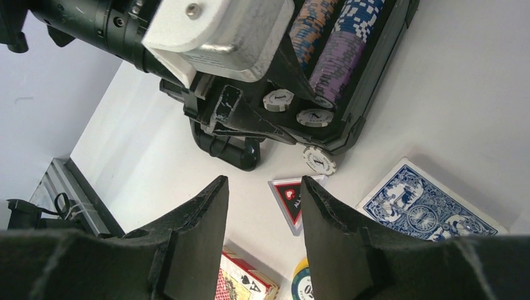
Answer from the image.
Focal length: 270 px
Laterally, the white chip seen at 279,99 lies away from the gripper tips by 1.5 cm to the right.
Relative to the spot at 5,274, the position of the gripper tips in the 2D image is higher.
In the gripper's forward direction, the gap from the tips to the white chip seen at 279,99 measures 15.2 cm.
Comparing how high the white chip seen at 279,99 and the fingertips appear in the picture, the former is higher.
